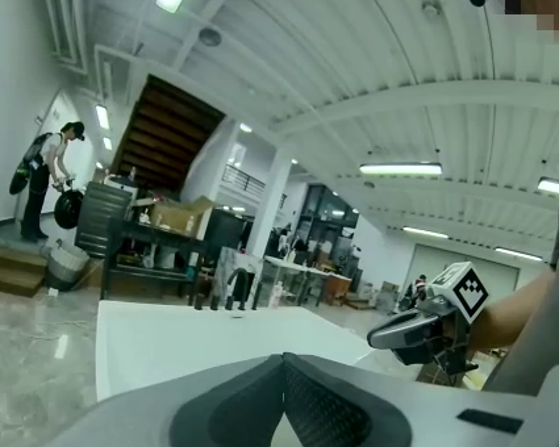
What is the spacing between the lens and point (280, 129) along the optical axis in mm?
2986

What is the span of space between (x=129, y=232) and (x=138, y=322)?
1216mm

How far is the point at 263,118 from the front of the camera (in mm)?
2935

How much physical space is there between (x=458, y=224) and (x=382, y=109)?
3.92m

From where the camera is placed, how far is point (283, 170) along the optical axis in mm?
3300

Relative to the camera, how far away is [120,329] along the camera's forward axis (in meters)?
0.60

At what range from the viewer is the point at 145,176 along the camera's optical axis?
3532 millimetres

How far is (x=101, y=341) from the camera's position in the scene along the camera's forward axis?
1.446 feet

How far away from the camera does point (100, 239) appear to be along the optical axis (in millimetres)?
1801

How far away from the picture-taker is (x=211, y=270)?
2.81 meters

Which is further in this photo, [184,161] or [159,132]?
[184,161]

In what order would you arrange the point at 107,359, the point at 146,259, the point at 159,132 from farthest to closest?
the point at 159,132, the point at 146,259, the point at 107,359

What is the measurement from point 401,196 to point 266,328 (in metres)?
4.22

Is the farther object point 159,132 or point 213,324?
point 159,132

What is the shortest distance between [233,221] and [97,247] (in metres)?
1.88

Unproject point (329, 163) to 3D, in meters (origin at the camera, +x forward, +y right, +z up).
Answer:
(3.891, 0.982, 1.201)

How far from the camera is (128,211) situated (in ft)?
6.67

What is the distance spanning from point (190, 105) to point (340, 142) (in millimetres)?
2334

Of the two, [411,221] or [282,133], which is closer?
[282,133]

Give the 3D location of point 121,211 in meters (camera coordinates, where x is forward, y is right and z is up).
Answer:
(1.970, -1.822, 0.204)

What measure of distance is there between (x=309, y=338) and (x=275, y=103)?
2.87m

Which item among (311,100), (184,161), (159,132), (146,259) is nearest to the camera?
(146,259)

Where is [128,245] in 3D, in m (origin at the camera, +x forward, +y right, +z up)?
(2.314, -2.060, -0.232)
